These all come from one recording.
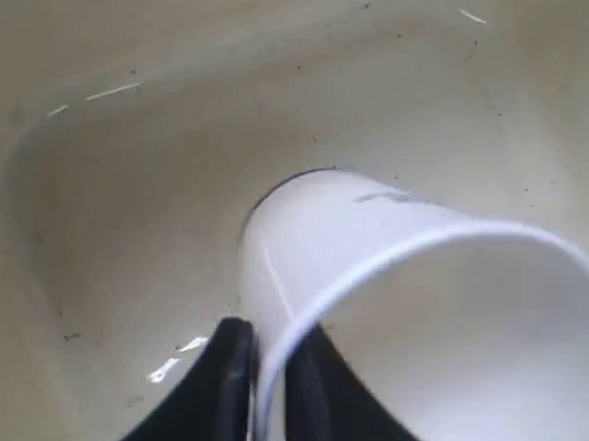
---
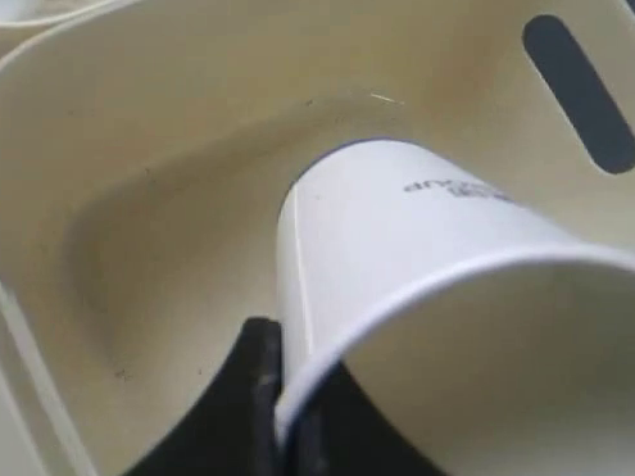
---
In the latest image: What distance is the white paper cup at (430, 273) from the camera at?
approximately 9.0cm
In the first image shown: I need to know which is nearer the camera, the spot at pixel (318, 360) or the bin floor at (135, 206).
the spot at pixel (318, 360)
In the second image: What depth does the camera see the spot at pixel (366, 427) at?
approximately 8.2cm
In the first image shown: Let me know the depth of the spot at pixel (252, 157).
approximately 22.3cm
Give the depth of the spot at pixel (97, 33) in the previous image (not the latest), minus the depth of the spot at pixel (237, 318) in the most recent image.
-10.6cm
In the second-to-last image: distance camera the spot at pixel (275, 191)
approximately 22.4cm
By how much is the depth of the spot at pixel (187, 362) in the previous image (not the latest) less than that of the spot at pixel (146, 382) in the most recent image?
7.7cm
